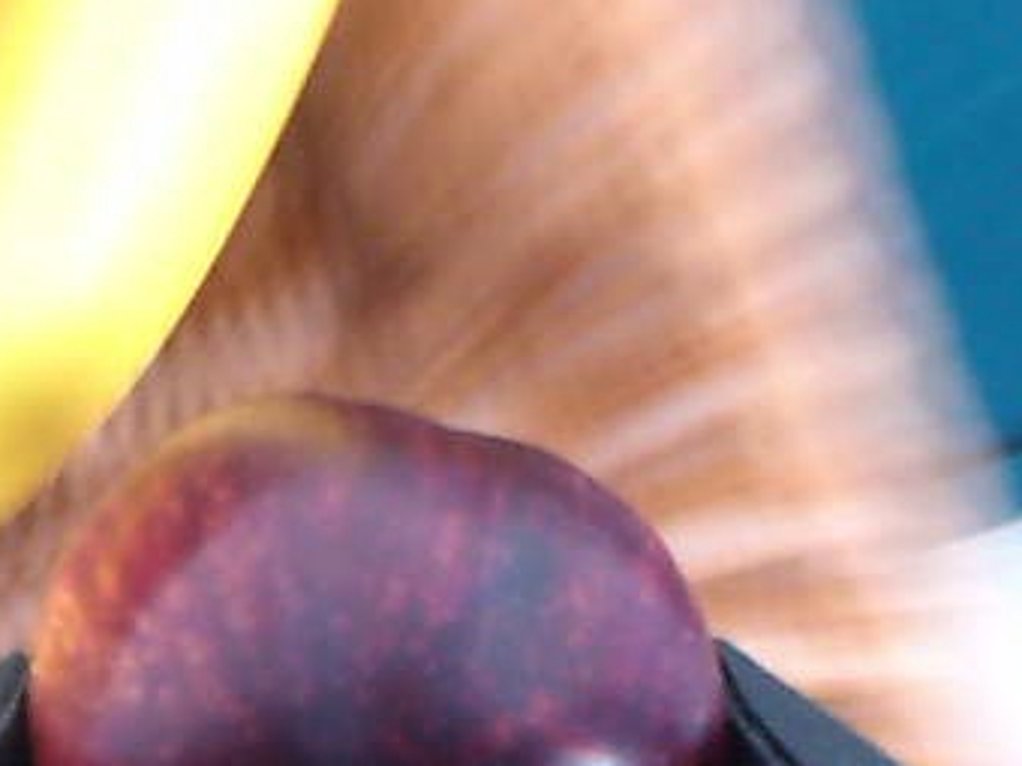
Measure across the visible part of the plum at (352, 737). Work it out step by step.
Actual size ≈ 5.4 cm
Edge pixels: (34, 737), (722, 737)
Size in pixels = 722 - 34 = 688 px
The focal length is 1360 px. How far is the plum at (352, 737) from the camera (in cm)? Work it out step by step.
Depth = focal length × actual size / size in pixels = 1360 × 5.4 / 688 = 10.7 cm
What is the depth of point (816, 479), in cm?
17.9
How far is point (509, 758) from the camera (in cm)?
9.8
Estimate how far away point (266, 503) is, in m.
0.108
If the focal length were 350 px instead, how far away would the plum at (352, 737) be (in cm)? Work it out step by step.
Depth = focal length × actual size / size in pixels = 350 × 5.4 / 688 = 2.7 cm
